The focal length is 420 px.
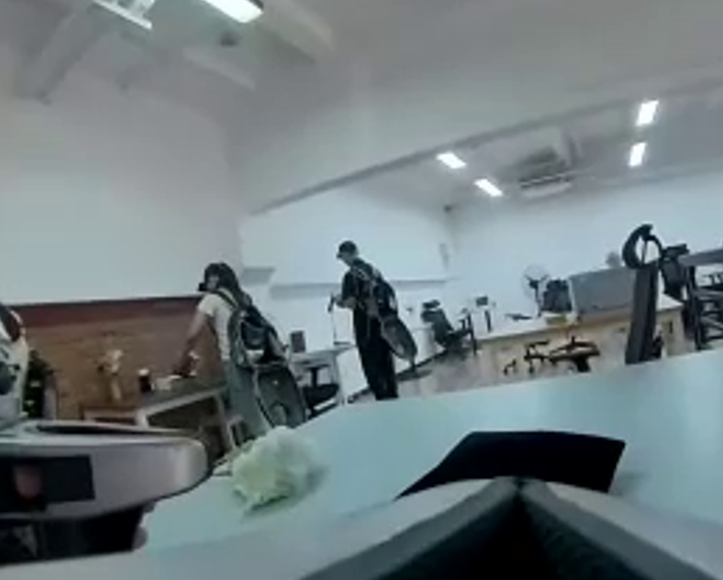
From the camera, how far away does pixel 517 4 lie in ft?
8.678

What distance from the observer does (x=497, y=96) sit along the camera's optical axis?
2.751 meters

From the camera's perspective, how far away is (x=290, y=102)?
3788mm

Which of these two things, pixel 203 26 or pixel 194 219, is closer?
pixel 203 26

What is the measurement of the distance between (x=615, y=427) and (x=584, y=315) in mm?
1827

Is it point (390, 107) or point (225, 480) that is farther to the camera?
point (390, 107)

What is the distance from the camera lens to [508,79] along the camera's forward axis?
2.701m

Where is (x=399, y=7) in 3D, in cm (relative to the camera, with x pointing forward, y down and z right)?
(315.7, -231.9, 17.7)

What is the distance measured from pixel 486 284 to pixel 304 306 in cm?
236.3

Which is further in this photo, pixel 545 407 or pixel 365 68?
pixel 365 68

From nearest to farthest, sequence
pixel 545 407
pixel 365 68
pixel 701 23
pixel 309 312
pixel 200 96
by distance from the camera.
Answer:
pixel 545 407, pixel 701 23, pixel 365 68, pixel 200 96, pixel 309 312

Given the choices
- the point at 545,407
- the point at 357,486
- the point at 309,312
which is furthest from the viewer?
the point at 309,312

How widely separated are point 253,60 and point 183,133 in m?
0.896

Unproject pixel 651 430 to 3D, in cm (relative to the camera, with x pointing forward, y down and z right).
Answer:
(50.3, 21.5, 40.8)

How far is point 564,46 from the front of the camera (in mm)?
2473

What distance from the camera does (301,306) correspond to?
4800 millimetres

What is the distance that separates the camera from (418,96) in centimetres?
308.7

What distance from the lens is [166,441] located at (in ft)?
0.617

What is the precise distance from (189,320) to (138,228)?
0.852 m

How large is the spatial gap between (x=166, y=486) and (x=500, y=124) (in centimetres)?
302.7

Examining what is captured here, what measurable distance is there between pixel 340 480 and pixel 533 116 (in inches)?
107.46

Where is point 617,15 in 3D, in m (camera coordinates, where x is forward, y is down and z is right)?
(2.256, -1.972, 1.645)

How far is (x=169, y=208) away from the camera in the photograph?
3695 millimetres
